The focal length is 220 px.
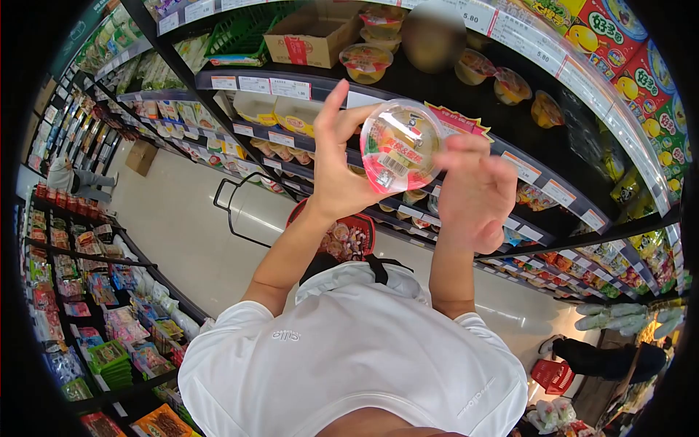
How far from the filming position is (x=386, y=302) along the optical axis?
34.7cm

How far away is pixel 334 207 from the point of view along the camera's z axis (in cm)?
24.3

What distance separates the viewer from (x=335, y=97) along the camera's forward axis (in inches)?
6.25

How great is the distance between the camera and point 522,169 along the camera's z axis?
325 mm

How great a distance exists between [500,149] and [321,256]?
82.2 centimetres

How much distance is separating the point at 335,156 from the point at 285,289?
0.26 m

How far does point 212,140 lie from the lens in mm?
945

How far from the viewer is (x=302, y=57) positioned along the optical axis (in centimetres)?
34.3

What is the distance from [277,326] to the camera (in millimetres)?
251

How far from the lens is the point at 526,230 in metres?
0.55

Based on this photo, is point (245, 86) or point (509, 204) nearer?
point (509, 204)

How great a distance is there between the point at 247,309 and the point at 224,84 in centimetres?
48.3

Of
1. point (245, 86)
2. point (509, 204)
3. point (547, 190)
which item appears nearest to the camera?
point (509, 204)

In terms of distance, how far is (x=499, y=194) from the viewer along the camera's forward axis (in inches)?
6.85

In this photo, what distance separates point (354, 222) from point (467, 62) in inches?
43.49

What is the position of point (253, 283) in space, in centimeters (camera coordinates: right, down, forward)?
(-18.5, 11.6, 35.7)

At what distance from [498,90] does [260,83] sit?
483 mm

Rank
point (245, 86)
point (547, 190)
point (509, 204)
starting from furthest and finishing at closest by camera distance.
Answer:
point (245, 86) → point (547, 190) → point (509, 204)

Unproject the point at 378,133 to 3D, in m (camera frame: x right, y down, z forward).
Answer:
(0.020, -0.080, 0.198)

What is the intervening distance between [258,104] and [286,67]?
0.977ft

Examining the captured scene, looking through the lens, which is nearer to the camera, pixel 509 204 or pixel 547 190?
pixel 509 204

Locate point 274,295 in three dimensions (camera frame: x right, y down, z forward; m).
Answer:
(-0.137, 0.126, 0.334)
